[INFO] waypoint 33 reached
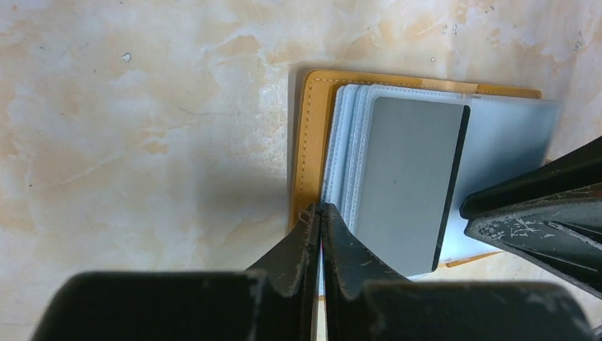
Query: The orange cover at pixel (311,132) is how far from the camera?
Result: 0.14m
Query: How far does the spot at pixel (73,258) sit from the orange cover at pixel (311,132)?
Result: 0.09m
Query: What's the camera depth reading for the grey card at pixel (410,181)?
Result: 0.16m
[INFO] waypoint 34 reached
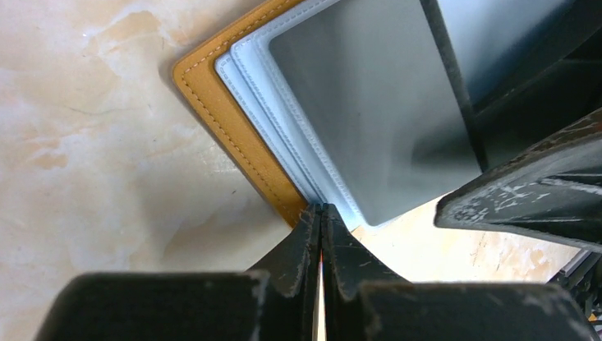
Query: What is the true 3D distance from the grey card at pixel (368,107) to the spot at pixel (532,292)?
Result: 0.10m
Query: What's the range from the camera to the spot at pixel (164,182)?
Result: 0.12m
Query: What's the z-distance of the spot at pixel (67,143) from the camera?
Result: 0.10m
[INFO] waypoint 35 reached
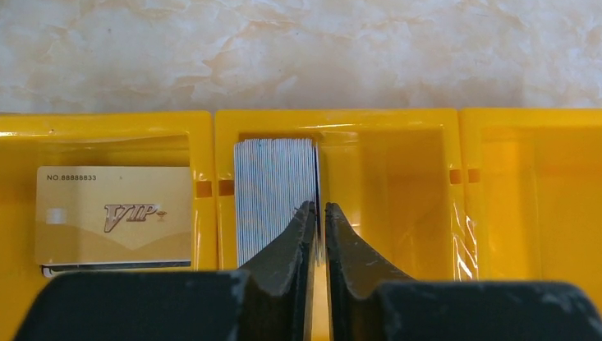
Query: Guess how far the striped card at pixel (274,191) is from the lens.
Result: 0.15m
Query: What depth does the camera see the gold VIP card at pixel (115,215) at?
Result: 0.21m
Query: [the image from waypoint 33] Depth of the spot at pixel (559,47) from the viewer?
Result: 0.21m
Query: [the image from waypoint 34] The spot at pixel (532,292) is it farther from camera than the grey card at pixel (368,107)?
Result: no
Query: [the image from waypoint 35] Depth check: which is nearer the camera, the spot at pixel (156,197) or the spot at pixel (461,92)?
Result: the spot at pixel (156,197)
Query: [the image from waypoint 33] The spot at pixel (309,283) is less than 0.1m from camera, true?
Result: yes
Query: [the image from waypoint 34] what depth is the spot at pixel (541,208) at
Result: 0.12m
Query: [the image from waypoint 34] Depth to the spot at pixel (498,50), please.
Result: 0.14m
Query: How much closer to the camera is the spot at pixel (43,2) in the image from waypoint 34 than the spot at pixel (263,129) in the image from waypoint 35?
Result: 0.07m
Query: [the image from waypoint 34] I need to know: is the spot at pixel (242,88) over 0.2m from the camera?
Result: no
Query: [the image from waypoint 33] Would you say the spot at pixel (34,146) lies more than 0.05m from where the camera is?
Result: yes
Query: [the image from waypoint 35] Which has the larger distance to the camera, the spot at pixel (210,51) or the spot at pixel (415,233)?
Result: the spot at pixel (210,51)
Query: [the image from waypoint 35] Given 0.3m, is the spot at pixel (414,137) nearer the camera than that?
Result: yes
